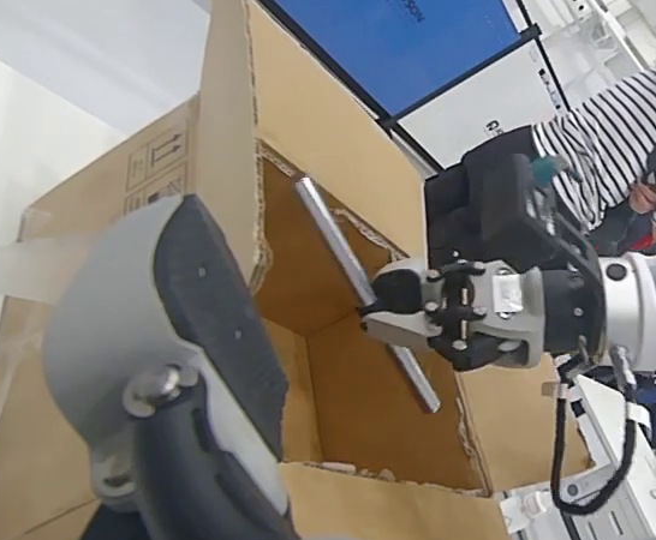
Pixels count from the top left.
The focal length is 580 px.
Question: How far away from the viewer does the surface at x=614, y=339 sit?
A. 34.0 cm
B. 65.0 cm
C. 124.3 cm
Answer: A.

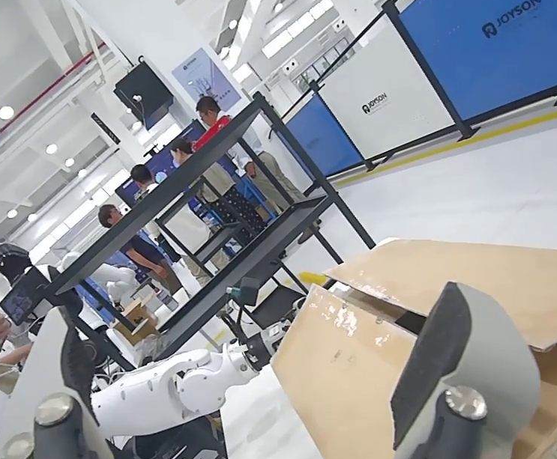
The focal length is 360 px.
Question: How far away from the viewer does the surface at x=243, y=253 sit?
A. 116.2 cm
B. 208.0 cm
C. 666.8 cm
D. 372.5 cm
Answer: A.

